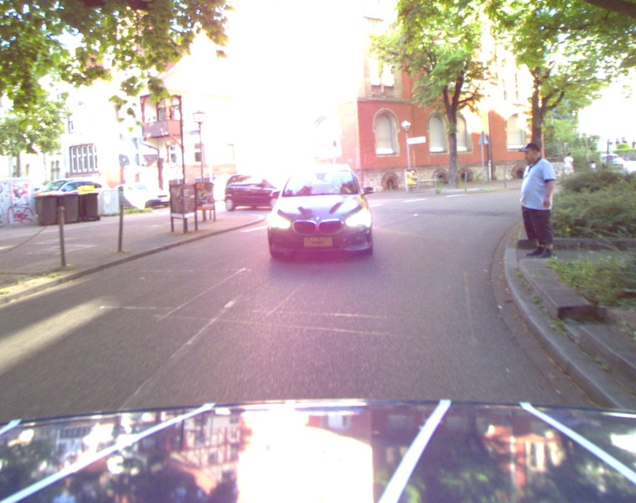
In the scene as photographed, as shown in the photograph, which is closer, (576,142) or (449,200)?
(449,200)

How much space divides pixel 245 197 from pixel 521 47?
449 inches

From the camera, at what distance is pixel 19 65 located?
30.8 ft

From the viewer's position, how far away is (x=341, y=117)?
25385 mm

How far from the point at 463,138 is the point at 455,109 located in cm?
564

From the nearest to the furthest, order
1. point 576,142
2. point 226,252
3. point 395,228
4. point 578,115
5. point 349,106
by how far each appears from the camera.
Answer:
point 226,252
point 395,228
point 349,106
point 576,142
point 578,115

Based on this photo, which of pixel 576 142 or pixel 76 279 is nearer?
pixel 76 279

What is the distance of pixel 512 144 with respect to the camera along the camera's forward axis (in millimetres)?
31391

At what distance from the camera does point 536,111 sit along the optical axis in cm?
2730

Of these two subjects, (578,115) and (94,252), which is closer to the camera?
(94,252)

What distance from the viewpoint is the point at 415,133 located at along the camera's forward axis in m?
27.9

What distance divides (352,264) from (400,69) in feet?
58.6

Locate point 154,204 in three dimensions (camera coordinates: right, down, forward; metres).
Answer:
(-8.43, -2.40, 23.13)

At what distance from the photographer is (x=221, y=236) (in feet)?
39.5

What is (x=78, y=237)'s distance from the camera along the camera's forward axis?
1235cm

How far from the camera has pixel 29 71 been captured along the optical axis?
31.5 feet

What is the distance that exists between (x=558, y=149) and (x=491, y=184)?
11952mm

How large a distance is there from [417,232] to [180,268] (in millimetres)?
5760

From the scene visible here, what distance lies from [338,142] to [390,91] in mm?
4411

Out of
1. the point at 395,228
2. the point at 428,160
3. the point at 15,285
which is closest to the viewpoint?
the point at 15,285

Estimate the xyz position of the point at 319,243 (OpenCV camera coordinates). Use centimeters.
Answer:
(1, -16, 761)

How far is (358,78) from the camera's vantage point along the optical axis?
2454 cm

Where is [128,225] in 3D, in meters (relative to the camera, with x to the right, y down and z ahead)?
(-6.31, -0.89, 14.99)
